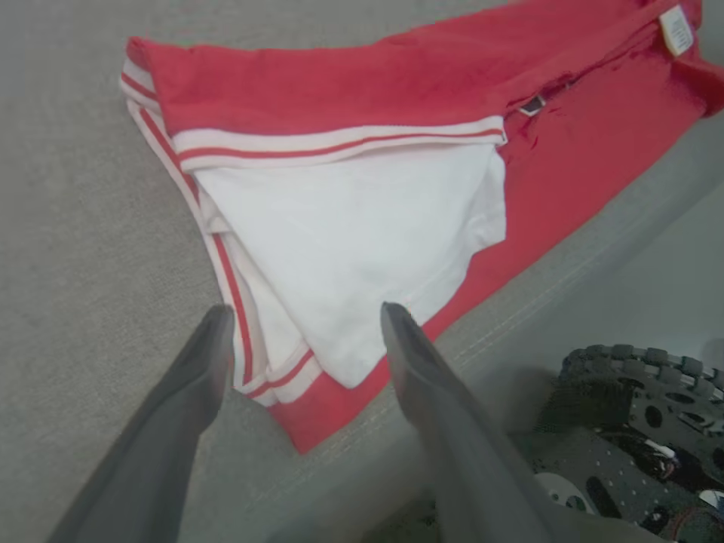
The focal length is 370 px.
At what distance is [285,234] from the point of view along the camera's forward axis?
0.550 feet

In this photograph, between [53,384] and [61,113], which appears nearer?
[53,384]

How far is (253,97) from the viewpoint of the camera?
175mm

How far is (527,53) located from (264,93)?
0.165 meters

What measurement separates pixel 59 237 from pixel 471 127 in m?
0.207

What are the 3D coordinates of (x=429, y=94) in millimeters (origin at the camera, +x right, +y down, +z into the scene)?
(35, -94, 205)

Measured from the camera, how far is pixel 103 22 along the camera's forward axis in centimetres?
18.4

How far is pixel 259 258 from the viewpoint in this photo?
6.31 inches

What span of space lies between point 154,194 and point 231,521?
15.2 cm

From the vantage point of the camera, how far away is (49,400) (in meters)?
0.129

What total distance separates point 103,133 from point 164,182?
3.9 centimetres

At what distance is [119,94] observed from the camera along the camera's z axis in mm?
173

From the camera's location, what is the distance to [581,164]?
0.253m

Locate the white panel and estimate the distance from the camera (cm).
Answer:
[351,226], 17.8 cm

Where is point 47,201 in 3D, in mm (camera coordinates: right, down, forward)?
(-140, -32, 147)

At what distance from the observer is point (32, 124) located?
155 millimetres

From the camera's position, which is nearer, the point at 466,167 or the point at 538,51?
the point at 466,167

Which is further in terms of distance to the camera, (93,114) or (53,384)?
(93,114)
